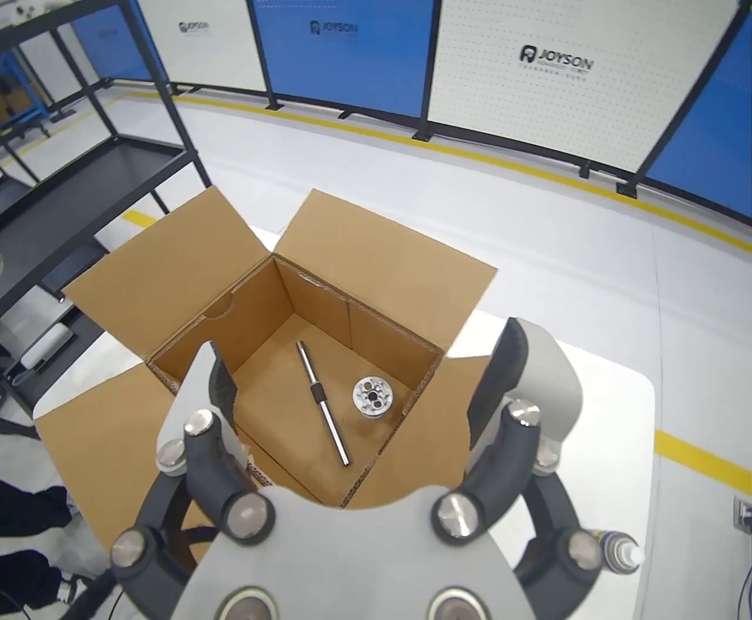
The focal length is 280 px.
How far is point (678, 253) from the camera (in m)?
1.52
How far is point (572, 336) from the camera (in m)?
1.24
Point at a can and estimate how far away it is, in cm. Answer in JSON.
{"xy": [616, 551], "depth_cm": 28.2}
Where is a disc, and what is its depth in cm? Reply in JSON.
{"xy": [370, 399], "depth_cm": 41.1}
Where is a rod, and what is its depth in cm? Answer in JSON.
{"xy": [322, 404], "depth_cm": 45.2}
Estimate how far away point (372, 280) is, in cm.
38.2
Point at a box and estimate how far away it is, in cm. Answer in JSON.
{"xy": [365, 247], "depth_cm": 39.4}
